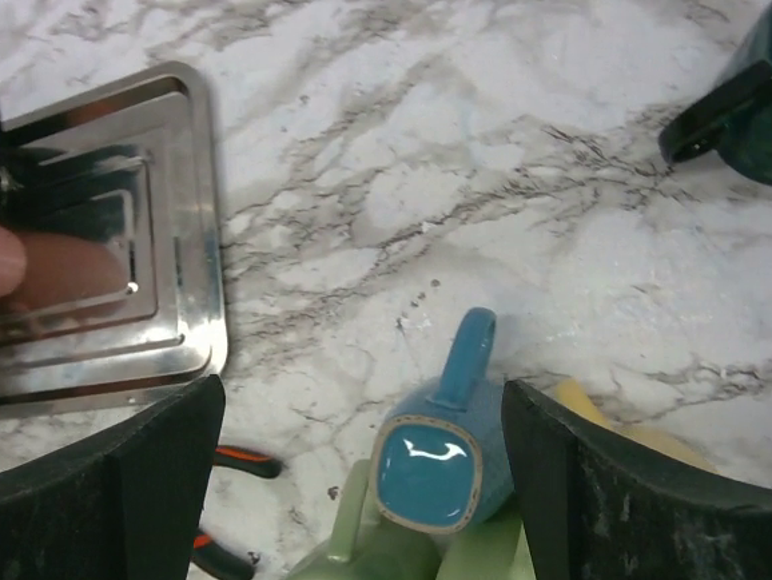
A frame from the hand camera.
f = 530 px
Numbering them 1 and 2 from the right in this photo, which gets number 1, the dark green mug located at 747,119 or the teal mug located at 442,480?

the dark green mug

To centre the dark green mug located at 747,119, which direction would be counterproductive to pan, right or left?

left

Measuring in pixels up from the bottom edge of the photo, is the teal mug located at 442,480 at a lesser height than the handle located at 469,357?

yes

